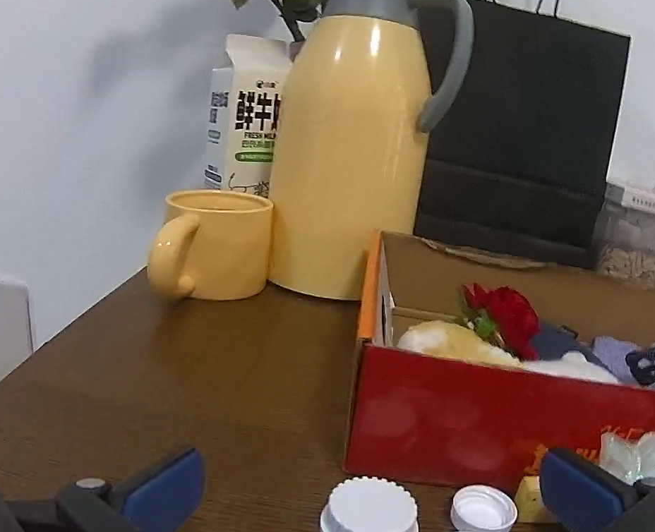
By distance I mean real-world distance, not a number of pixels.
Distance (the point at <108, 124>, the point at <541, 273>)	62.2 cm
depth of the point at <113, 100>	70.3 cm
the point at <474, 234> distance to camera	58.0 cm
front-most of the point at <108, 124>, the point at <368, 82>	the point at <368, 82>
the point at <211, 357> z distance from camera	33.8 cm
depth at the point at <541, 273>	42.1 cm
